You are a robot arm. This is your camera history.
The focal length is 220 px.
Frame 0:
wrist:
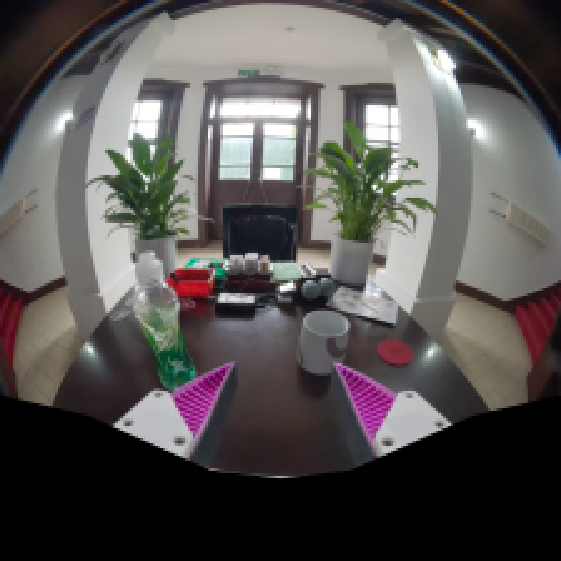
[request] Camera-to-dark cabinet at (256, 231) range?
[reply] The dark cabinet at (256, 231) sits about 45.0 inches away.
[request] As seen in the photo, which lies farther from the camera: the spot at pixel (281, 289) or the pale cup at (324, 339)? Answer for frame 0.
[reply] The spot at pixel (281, 289).
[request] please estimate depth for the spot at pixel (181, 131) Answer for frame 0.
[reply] Depth: 105.5 inches.
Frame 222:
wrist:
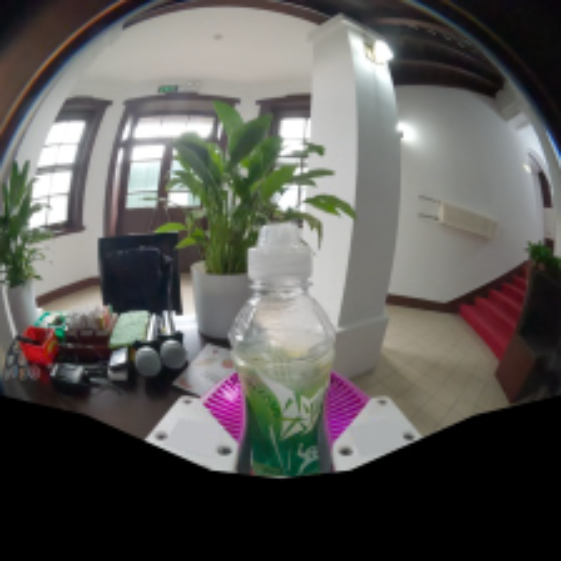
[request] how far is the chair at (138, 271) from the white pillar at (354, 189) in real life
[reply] ~41.1 inches
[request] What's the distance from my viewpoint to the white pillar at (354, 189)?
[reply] It's about 37.6 inches away.
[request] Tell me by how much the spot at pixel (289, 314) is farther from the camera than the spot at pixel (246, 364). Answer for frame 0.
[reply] Estimated 6.8 inches.
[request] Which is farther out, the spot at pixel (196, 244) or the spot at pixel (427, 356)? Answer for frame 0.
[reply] Farther: the spot at pixel (196, 244)
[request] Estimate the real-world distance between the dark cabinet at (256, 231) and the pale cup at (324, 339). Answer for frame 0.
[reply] Roughly 35.2 inches.
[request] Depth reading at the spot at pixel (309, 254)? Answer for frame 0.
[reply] It's 138.9 inches away.
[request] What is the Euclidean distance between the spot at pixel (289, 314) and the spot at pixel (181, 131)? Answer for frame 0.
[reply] My estimate is 145.1 inches.
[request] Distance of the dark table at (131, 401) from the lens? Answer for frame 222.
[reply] Around 9.8 inches.
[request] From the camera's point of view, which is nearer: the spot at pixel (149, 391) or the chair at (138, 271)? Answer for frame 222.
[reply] Should be the spot at pixel (149, 391).
